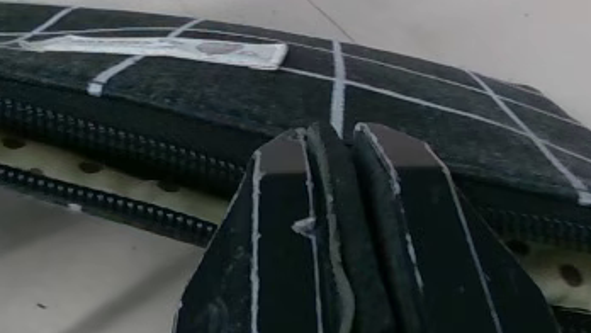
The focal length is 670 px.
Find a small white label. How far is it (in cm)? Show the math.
Location: (231, 53)
Endpoints: (21, 43), (284, 57)
Size in the image = √((284 − 21)² + (57 − 43)²) = 263 px
True size ≈ 5.4 cm
Depth = focal length × true size ÷ size in the image = 670 × 5.4 ÷ 263 = 13.8 cm
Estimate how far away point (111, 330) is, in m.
0.172
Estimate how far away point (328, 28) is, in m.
0.251
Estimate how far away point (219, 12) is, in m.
0.255
